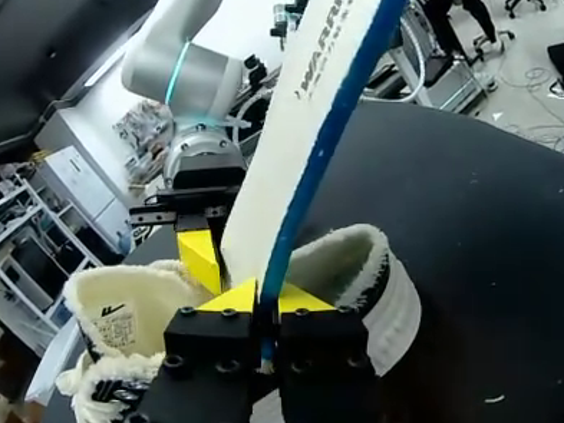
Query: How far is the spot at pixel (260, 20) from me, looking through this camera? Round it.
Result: 376 cm
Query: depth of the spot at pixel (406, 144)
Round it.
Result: 27 cm
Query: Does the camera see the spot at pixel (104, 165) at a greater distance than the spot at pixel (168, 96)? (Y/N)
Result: Y
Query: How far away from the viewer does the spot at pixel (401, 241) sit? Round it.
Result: 19 cm
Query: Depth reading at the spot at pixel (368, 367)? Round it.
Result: 7 cm
